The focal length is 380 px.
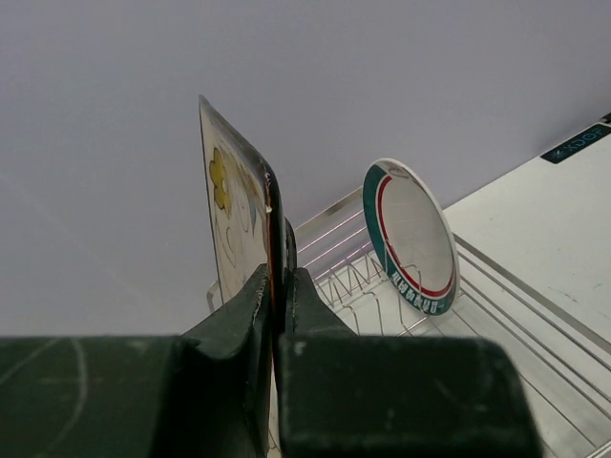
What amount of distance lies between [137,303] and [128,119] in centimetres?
27.6

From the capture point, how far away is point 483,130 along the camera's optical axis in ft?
1.860

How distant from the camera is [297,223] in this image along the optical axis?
0.571m

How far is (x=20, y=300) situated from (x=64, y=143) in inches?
9.21

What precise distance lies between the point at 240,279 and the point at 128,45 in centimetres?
31.8

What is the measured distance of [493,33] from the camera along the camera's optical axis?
1.599 ft

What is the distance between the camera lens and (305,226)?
0.570m

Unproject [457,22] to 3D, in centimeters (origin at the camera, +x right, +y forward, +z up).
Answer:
(20.1, 46.7, 26.5)

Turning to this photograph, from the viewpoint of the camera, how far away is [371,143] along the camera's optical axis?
1.748 ft

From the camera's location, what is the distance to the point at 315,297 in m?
0.107

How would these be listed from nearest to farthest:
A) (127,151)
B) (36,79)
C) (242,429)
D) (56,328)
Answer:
(242,429) → (36,79) → (127,151) → (56,328)

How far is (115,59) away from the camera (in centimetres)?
39.0

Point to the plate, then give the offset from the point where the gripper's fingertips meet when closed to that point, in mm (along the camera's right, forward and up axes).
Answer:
(227,215), offset (-35, 67, 27)

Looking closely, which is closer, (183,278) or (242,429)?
(242,429)

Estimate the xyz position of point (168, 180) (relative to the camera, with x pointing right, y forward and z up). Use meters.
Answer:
(-0.165, 0.476, 0.066)

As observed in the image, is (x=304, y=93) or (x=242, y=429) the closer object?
(x=242, y=429)

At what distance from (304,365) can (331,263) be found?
590 mm

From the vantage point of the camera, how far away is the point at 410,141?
54.6 cm
